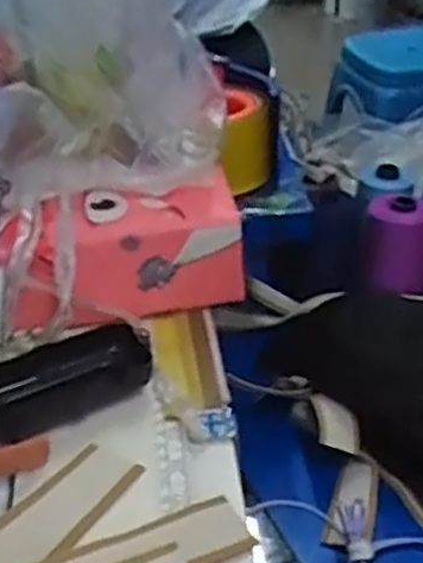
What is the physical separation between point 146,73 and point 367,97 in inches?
64.85

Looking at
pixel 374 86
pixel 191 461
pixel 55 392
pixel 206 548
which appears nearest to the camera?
pixel 206 548

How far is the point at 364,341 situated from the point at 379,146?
1.730 ft

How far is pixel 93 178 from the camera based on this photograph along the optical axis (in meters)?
0.514

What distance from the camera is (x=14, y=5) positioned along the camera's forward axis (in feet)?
1.759

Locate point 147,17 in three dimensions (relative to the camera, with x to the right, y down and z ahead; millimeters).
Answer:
(-40, -164, 532)

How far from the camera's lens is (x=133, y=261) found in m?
0.518

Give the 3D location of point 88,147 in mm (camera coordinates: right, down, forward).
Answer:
(-77, -82, 518)

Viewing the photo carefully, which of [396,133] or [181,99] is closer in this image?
[181,99]

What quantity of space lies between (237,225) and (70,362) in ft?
0.446

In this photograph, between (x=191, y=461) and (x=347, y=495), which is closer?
(x=191, y=461)

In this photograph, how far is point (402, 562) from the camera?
0.553 m

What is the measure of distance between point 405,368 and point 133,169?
291mm

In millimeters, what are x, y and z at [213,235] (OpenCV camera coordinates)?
(1, -28, 512)

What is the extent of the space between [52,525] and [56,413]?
0.284 ft

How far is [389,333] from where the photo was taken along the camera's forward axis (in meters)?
0.689

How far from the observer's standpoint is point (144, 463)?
1.430 ft

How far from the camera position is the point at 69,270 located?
478mm

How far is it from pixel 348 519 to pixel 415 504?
0.074 m

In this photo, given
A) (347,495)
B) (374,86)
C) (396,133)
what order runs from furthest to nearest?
(374,86)
(396,133)
(347,495)

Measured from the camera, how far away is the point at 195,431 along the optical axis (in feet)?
1.475

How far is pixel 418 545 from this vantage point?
1.871 feet

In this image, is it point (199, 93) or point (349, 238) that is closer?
point (199, 93)
